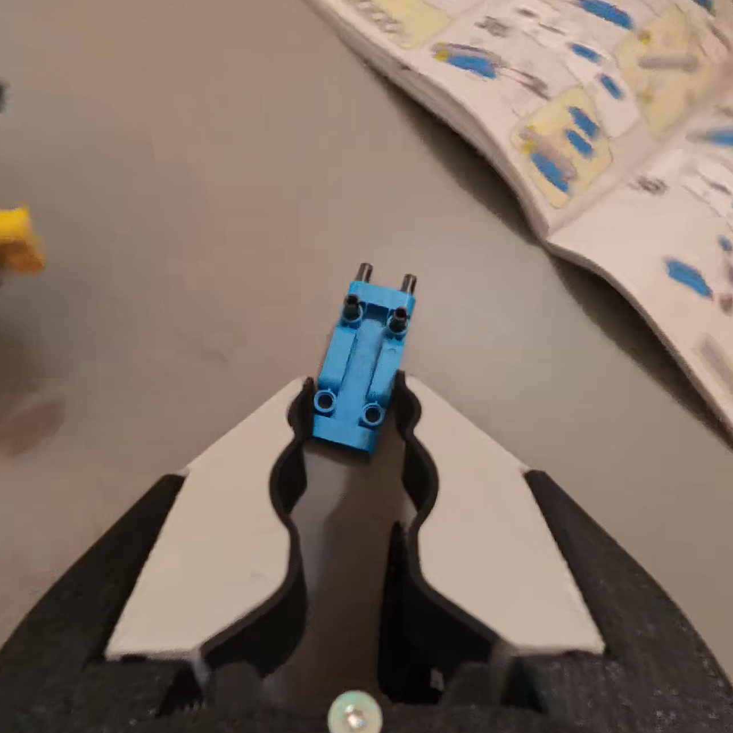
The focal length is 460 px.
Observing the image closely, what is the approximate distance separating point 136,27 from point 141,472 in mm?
169

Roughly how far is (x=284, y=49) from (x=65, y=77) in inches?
3.21

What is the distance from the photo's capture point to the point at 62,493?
5.36 inches

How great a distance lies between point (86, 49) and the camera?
186 millimetres

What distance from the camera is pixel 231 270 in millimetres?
167

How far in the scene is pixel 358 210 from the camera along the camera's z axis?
180 millimetres

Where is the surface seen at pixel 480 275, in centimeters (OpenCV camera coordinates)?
(4.3, -3.2, 17.8)

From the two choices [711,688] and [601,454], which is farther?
[601,454]

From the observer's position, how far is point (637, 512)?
0.16 metres

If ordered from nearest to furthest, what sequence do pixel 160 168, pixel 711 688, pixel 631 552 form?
pixel 711 688 < pixel 631 552 < pixel 160 168

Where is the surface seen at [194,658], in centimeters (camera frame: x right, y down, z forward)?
(-2.3, 4.0, 5.7)

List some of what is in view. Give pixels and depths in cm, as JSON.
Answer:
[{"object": "grey bench", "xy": [168, 176], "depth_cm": 17.5}]

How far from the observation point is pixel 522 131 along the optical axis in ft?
0.59

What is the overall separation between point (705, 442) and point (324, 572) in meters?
0.15

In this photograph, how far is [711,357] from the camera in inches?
6.62

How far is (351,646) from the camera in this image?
5.19 inches

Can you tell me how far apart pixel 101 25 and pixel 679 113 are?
227 mm
